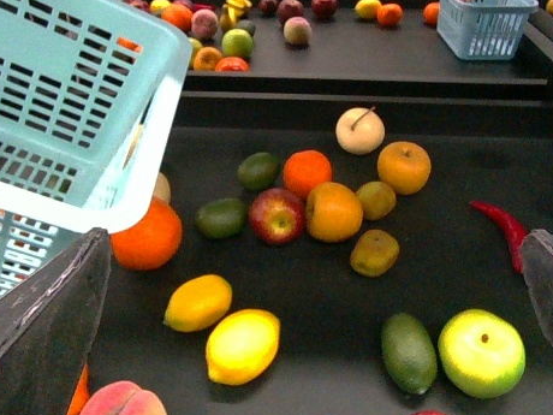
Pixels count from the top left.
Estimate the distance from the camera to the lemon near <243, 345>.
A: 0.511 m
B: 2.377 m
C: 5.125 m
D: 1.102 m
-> A
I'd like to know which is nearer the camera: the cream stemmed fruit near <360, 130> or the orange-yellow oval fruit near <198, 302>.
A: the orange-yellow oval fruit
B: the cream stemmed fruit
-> A
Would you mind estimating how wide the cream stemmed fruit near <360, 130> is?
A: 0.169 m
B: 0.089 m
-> B
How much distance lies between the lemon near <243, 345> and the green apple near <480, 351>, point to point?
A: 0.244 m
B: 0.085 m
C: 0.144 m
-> A
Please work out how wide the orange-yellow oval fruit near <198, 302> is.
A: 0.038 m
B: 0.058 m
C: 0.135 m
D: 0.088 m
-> B
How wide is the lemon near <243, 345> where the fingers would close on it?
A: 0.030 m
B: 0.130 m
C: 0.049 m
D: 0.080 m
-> D
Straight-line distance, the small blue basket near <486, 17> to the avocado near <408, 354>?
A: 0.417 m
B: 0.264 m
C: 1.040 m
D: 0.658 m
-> C
